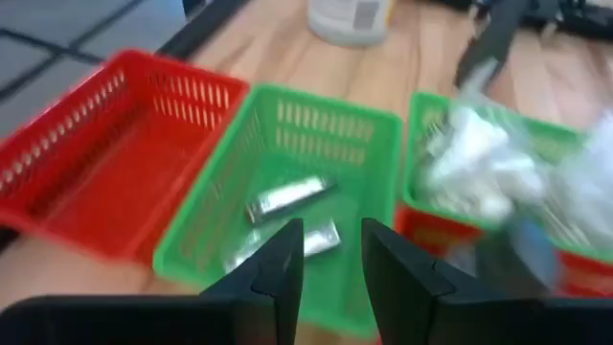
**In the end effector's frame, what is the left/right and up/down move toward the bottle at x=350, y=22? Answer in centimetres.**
Move the gripper 3.7 centimetres right and 9.9 centimetres up.

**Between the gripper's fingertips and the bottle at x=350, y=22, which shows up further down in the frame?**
In the frame, the gripper's fingertips appear further down.

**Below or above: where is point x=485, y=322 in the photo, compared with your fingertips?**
Point x=485, y=322 appears below the fingertips in the photo.

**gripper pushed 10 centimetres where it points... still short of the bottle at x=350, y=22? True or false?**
True.

